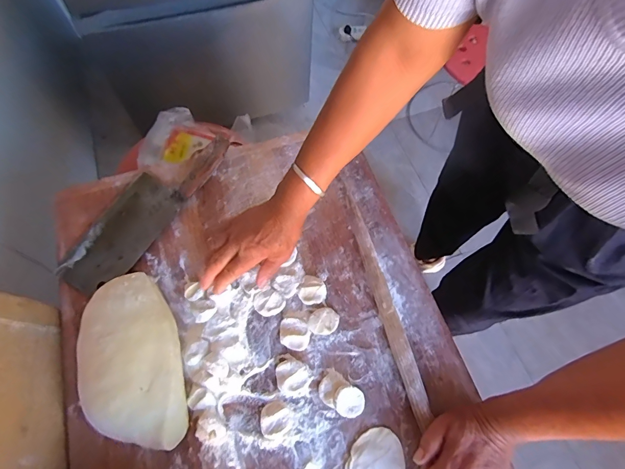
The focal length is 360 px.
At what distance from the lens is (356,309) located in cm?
50.0

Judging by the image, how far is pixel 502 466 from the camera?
0.41 m

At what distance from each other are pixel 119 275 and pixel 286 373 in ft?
0.85

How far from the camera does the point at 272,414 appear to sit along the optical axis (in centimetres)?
43.4

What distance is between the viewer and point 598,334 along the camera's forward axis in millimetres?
1032

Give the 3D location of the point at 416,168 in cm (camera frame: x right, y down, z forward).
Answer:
(36.7, -23.1, 128.0)

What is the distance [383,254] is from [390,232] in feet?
0.13

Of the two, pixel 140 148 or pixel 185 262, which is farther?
pixel 140 148

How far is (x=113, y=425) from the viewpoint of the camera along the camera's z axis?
404 millimetres

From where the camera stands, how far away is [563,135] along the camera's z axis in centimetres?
26.2

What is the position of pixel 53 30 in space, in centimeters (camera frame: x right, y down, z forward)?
(-85.5, -67.3, 120.2)

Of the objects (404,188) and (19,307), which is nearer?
(19,307)

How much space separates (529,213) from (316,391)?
351 mm

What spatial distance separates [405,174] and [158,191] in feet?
3.05

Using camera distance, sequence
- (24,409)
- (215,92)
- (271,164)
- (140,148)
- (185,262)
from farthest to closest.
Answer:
(215,92) → (140,148) → (271,164) → (185,262) → (24,409)

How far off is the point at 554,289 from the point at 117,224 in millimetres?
649

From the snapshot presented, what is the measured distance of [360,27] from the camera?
1556mm

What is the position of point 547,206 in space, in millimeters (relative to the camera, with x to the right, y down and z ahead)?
(289, -34, 447)

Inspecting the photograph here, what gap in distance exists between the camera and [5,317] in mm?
413

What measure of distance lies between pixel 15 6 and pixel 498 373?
5.734ft

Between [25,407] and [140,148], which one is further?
[140,148]

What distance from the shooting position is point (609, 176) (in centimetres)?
24.9

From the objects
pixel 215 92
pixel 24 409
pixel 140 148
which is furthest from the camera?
pixel 215 92
